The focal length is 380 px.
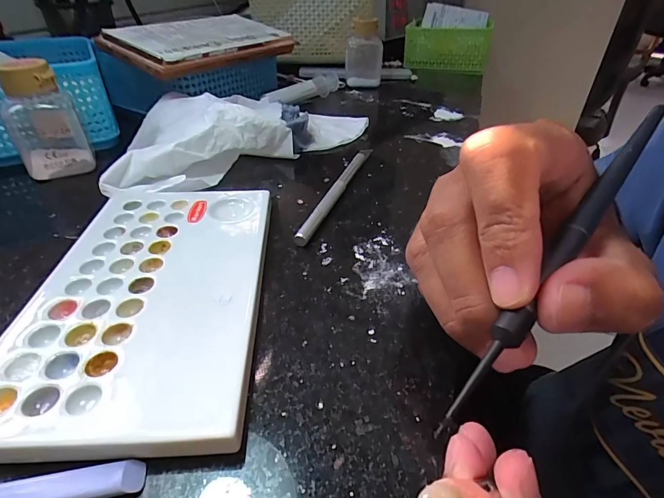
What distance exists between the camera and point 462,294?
11.6 centimetres

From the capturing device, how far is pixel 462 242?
0.383 ft

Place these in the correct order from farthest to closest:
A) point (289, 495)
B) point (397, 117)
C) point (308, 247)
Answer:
point (397, 117) > point (308, 247) > point (289, 495)

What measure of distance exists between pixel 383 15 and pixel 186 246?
626 millimetres

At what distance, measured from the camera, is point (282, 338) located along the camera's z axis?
0.160 m

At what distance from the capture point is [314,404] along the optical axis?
136 millimetres

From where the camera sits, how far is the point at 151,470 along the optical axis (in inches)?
4.60

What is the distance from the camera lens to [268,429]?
5.08 inches

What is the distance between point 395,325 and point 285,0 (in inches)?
18.52

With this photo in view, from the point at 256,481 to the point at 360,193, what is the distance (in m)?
0.184

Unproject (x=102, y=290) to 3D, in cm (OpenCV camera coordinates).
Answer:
(-10.0, 1.8, 16.6)

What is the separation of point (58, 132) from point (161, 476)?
0.917 ft

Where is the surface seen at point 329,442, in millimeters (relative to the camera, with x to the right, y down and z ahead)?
(-1, 64, 126)

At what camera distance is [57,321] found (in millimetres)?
152

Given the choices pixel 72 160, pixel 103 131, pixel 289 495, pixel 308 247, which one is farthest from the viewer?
pixel 103 131

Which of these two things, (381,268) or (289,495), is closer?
(289,495)

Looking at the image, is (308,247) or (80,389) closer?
(80,389)

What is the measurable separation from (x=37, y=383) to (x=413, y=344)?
136 mm

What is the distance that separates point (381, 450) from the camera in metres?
0.124

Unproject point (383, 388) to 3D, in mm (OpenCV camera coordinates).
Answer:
(19, 52, 142)

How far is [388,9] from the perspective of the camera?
66.7cm

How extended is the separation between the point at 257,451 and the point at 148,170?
0.202 m

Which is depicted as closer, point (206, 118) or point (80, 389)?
point (80, 389)
